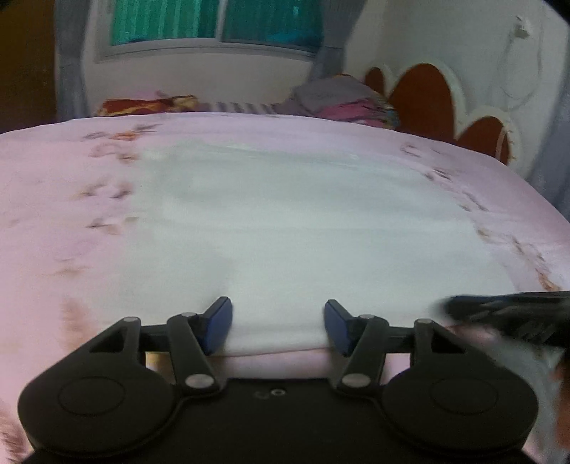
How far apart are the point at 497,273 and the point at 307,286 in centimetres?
23.0

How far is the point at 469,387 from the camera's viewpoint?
0.156 feet

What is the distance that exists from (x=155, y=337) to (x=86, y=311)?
0.08 metres

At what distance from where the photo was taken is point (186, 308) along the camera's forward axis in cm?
14.7

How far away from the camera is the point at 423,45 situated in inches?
43.78

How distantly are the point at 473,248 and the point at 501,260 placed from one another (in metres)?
0.06

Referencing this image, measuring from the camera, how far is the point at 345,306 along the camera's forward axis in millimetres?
165

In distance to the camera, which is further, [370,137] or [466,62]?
[466,62]

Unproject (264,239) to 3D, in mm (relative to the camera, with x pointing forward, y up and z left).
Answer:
(205, 3, 13)

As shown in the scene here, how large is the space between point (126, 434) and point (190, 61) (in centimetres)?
192.9

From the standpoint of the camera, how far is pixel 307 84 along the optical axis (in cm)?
151.0

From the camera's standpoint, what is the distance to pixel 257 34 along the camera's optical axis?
1415mm

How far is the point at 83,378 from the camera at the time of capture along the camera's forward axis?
49 mm

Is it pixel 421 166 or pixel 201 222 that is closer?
pixel 201 222

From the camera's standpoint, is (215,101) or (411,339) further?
(215,101)

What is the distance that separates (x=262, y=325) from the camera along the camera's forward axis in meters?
0.15

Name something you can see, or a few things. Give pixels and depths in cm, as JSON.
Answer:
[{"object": "pink bed", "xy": [53, 214], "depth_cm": 18.2}, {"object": "white cloth", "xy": [303, 232], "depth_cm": 22.0}]

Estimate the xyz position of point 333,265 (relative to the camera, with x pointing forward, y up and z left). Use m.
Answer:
(0.196, -0.017, -0.040)
